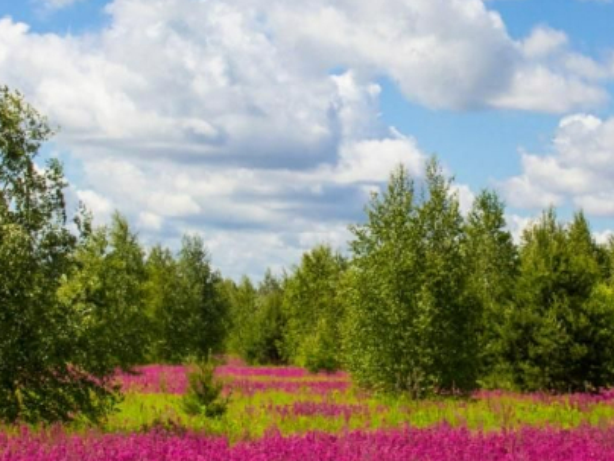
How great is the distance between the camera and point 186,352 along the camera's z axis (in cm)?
6018

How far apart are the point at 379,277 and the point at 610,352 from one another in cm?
749

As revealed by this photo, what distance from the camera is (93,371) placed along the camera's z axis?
1600cm

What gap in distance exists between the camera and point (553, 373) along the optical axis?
28669 millimetres

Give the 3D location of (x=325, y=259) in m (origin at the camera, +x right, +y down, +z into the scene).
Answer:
(1.02, 1.54, 54.64)

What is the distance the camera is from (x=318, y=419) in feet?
69.6

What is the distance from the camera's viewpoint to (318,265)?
54184 mm

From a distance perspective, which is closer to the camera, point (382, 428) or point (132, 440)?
point (132, 440)

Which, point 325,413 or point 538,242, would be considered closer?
point 325,413

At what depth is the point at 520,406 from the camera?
962 inches

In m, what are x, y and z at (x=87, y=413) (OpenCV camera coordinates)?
(-3.35, 2.80, 16.20)

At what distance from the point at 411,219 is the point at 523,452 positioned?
16.2 meters

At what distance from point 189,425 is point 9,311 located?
169 inches

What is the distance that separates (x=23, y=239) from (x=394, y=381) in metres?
13.4

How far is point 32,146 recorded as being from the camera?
55.6 ft

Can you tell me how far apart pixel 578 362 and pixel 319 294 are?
2477cm

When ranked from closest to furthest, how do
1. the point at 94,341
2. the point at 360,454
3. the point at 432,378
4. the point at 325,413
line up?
the point at 360,454, the point at 94,341, the point at 325,413, the point at 432,378

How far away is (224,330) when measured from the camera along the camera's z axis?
68.6 m

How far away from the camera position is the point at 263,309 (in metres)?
59.5

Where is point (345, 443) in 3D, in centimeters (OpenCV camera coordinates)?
(48, 264, 1288)

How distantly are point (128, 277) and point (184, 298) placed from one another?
1002 cm

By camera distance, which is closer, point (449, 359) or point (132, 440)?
point (132, 440)

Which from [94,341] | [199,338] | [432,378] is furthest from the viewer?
[199,338]
